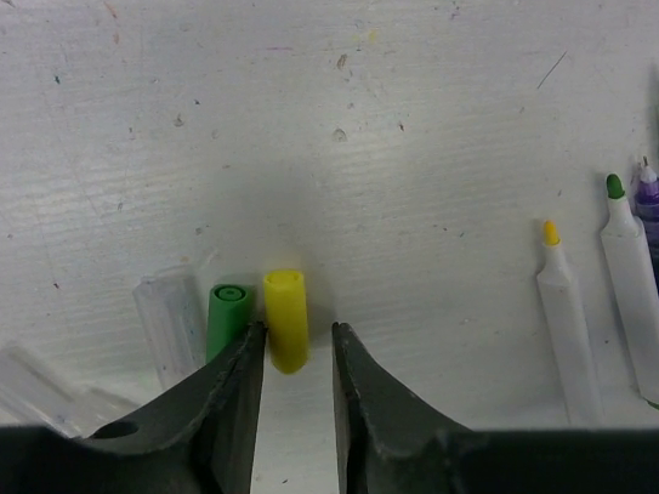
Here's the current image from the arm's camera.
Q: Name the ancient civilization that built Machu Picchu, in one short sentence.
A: Machu Picchu was built by the Inca.
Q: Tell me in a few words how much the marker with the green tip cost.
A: Can't tell from a photo.
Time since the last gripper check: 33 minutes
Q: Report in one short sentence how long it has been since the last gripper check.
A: It has been 33 minutes since the last gripper check.
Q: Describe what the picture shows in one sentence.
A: A black two-fingered gripper is over a scuffed, pale surface with some marker caps near its fingers and uncapped markers off to the right.
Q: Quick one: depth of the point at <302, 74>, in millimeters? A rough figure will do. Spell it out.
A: One hundred twenty-one millimetres.
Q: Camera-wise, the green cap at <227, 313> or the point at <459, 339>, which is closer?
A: The green cap at <227, 313>.
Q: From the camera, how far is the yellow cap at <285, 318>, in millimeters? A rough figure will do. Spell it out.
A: One hundred forty-one millimetres.
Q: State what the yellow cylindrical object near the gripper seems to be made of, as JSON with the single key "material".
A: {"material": "plastic"}
